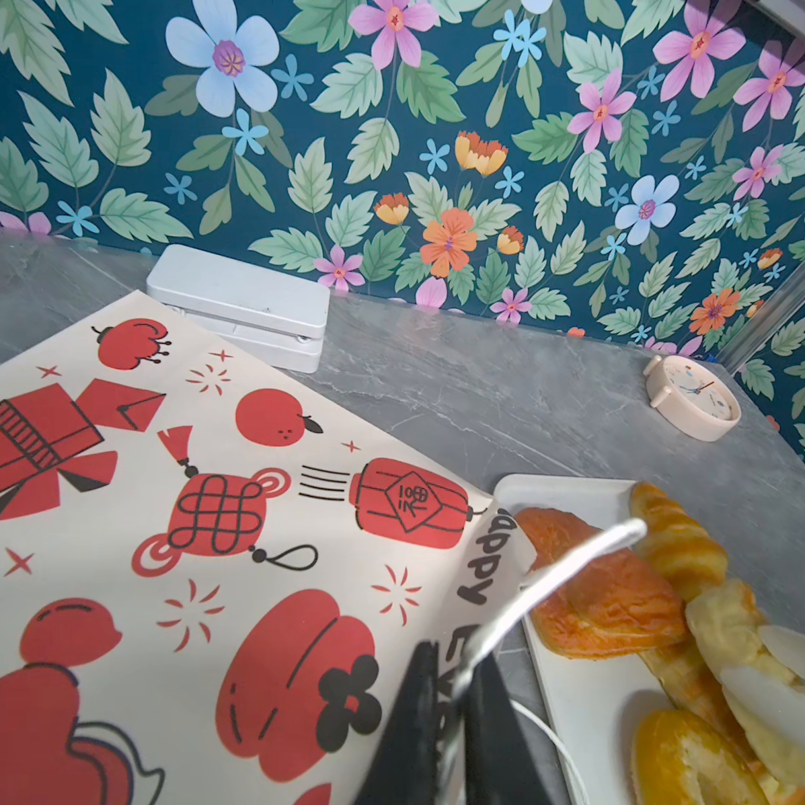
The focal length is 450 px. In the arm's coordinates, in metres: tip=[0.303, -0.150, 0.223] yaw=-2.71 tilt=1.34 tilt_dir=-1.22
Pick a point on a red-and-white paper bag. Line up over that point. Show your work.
Red-and-white paper bag: pixel (115, 523)
Going straight down, the gripper lands: below the image
Offset right in the image ≈ -0.100 m
Offset up in the image ≈ 0.062 m
Image right, in the arm's axes = (cos(yaw), sin(yaw)) = (cos(-2.71), sin(-2.71)) = (-0.908, -0.418)
Image up, in the arm's axes = (-sin(yaw), cos(yaw)) = (0.418, -0.908)
Move = offset right × image right + offset up × image up = -0.100 × (-0.908, -0.418) + 0.062 × (0.418, -0.908) = (0.117, -0.014) m
Target = tip + move = (0.303, -0.150) + (0.117, -0.014) = (0.420, -0.164) m
Distance to move = √(0.117² + (-0.014)²) = 0.118 m
Lined up before moving (within 0.02 m)? 0.118 ≥ 0.02, so no
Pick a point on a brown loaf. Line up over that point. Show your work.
Brown loaf: pixel (597, 594)
Going straight down, the gripper lands: below the image
Offset right in the image ≈ 0.166 m
Offset up in the image ≈ 0.121 m
Image right, in the arm's axes = (cos(yaw), sin(yaw)) = (cos(-2.71), sin(-2.71)) = (-0.908, -0.418)
Image up, in the arm's axes = (-sin(yaw), cos(yaw)) = (0.418, -0.908)
Move = offset right × image right + offset up × image up = 0.166 × (-0.908, -0.418) + 0.121 × (0.418, -0.908) = (-0.100, -0.179) m
Target = tip + move = (0.303, -0.150) + (-0.100, -0.179) = (0.203, -0.329) m
Distance to move = √((-0.100)² + (-0.179)²) = 0.205 m
Lined up before moving (within 0.02 m)? 0.205 ≥ 0.02, so no
